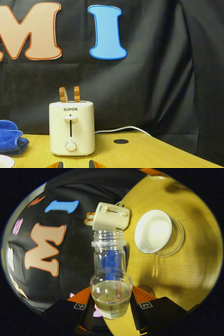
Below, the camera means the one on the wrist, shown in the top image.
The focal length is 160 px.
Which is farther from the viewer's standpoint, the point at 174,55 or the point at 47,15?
the point at 174,55

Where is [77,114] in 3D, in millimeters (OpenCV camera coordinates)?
(-87, 90, 387)

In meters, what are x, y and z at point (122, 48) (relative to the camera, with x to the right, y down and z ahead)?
(0.049, -0.178, 0.687)

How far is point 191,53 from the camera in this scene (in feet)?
2.23

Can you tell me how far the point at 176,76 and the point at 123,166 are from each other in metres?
0.51

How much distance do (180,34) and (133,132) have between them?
1.913 feet

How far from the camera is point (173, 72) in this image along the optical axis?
0.67m

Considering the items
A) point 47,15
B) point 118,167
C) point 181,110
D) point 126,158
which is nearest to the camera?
point 118,167

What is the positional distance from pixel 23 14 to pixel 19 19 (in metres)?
0.03

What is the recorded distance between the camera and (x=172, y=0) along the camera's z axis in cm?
74.5

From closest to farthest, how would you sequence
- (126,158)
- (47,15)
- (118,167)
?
1. (118,167)
2. (126,158)
3. (47,15)

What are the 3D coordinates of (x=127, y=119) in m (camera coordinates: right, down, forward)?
(0.072, 0.176, 0.673)

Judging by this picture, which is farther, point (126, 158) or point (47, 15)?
point (47, 15)

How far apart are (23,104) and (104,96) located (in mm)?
350

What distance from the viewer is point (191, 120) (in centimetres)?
63.7

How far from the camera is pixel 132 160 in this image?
35.6 centimetres

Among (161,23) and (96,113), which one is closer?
(96,113)

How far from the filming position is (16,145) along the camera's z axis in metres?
0.34

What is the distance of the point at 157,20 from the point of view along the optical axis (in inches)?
28.27

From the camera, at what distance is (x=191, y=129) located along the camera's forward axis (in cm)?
63.3

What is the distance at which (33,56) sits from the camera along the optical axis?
0.58 meters

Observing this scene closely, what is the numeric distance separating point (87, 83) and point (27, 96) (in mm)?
270

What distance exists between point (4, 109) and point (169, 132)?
771 millimetres
